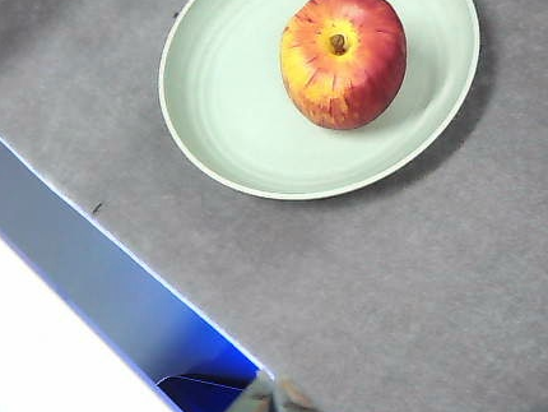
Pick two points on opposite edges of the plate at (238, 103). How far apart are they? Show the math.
True size ≈ 19.5 cm
Opposite edges: (158, 88), (469, 88)
Size in the image = 469 − 158 = 311 px
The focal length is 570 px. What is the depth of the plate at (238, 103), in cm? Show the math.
Distance from the camera = focal length × true size / size in the image = 570 × 19.5 / 311 = 35.7 cm
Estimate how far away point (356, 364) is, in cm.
31.8
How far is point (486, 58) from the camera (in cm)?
35.9
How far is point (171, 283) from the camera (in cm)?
35.9
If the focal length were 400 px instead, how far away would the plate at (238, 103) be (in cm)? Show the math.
Distance from the camera = focal length × true size / size in the image = 400 × 19.5 / 311 = 25.1 cm
